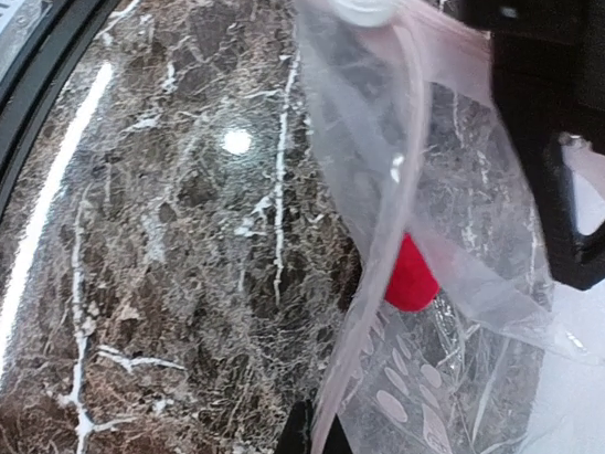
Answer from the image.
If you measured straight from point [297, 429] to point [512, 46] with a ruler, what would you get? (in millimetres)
About 93 mm
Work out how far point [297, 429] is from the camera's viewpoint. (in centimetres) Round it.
About 8 cm
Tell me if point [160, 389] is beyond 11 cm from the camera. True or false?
True
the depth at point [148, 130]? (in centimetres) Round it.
About 29 cm
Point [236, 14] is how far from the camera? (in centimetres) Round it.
About 34 cm
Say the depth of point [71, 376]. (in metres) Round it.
About 0.24 m
